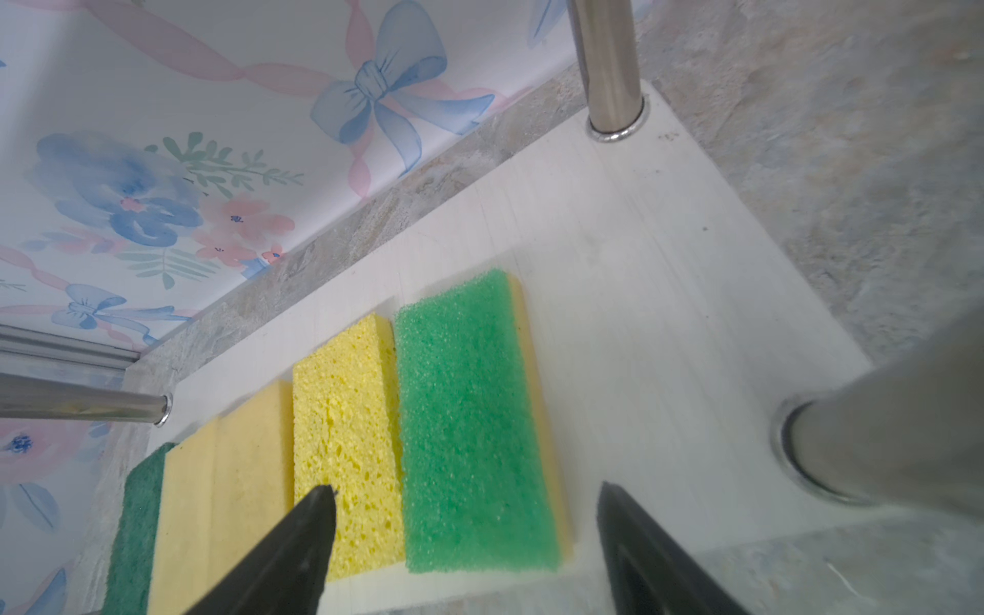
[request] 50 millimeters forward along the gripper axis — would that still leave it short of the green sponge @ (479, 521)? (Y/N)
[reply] N
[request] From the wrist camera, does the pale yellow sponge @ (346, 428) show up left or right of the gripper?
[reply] left
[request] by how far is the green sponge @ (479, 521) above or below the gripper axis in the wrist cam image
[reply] 45 millimeters down
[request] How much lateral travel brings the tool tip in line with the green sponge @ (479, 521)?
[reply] 7 millimeters right
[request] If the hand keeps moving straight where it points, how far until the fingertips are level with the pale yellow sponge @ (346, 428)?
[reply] 83 millimeters
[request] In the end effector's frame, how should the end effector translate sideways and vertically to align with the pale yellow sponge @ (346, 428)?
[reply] 64 millimeters left / 55 millimeters down
